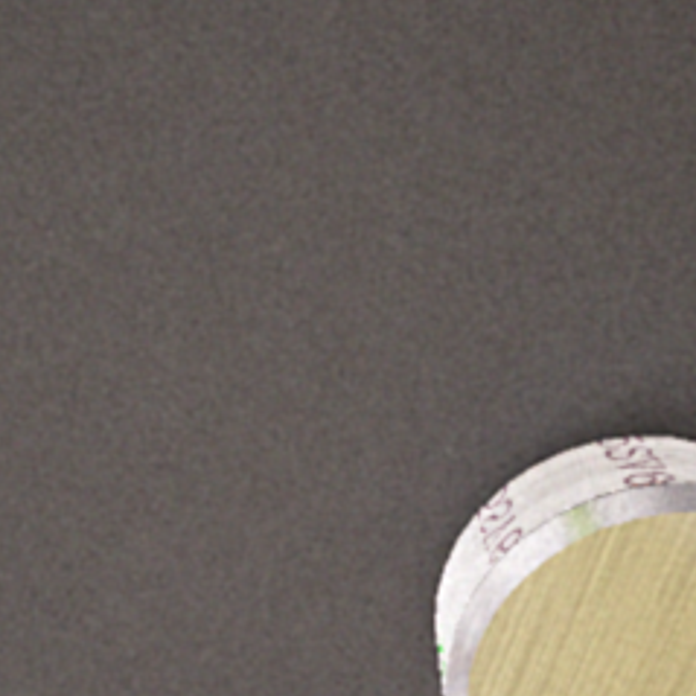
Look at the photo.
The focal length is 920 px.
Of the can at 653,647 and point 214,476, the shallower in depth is the can at 653,647.
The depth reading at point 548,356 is 7.5 inches.
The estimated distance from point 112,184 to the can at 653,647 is 5.4 inches.
